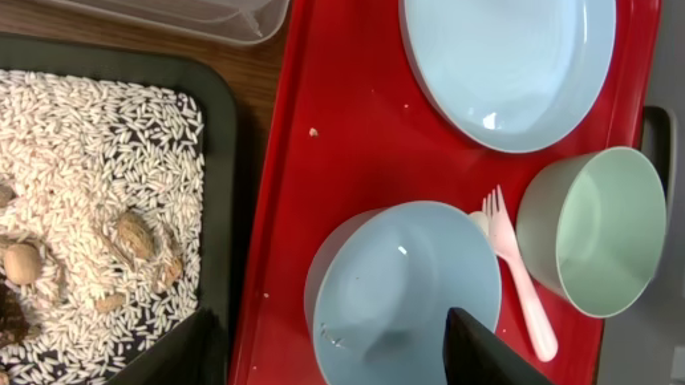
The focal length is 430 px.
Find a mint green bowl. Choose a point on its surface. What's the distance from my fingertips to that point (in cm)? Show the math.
Where the fingertips would meet: at (330, 330), depth: about 9.5 cm
Mint green bowl: at (592, 222), depth: about 34.6 cm
Forward = object depth - fingertip depth = 34.6 - 9.5 = 25.1 cm
Right of the fingertips: about 20.9 cm
Down from the fingertips: about 0.2 cm
Straight-line distance = sqrt(forward^2 + right^2 + down^2) = sqrt(25.1^2 + 20.9^2 + 0.2^2) = 32.7 cm
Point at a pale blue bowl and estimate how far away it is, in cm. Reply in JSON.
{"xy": [404, 267], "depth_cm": 27.4}
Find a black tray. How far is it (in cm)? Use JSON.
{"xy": [170, 383], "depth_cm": 6.7}
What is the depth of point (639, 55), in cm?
34.5
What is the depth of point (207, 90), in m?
0.214
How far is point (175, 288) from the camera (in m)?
0.223
